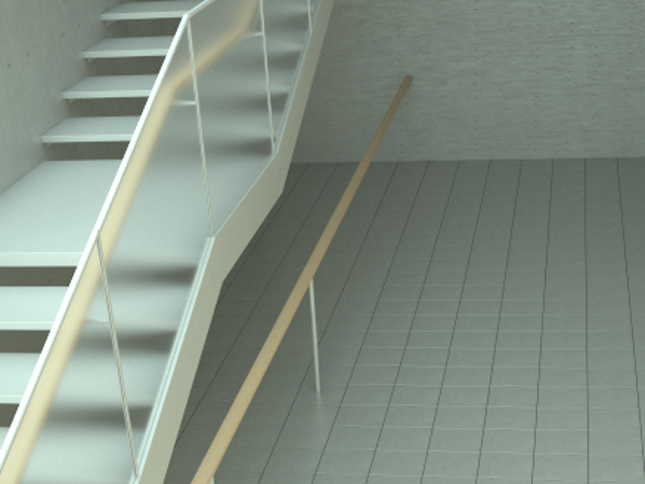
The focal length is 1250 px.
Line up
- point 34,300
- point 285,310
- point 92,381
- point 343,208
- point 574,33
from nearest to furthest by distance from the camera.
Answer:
point 92,381 → point 34,300 → point 285,310 → point 343,208 → point 574,33

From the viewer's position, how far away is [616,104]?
44.3 ft

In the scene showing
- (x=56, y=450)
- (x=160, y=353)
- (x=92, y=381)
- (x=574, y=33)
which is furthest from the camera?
(x=574, y=33)

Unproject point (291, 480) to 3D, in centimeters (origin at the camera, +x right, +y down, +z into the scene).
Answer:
(-19, 139, 741)

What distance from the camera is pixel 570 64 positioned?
44.2ft

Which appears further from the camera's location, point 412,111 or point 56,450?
point 412,111

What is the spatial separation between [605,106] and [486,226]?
2523 mm

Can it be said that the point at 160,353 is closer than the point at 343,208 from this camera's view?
Yes

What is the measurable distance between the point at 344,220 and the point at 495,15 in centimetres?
276

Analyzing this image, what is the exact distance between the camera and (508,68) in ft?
44.5

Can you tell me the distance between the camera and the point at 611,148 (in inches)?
537

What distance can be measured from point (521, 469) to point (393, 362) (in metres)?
1.84

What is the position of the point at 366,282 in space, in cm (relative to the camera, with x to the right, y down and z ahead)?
(36, 34, 1058)

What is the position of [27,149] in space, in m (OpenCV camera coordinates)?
(-1.81, -0.53, 8.15)

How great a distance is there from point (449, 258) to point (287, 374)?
102 inches

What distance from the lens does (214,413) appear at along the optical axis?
836 cm

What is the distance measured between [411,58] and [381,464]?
692cm

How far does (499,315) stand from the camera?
9728 mm

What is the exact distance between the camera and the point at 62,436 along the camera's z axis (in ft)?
14.4

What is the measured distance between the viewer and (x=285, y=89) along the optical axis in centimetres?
825

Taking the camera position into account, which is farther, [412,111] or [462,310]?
[412,111]

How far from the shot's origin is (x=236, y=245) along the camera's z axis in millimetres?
6868

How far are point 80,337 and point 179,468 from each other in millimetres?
3189
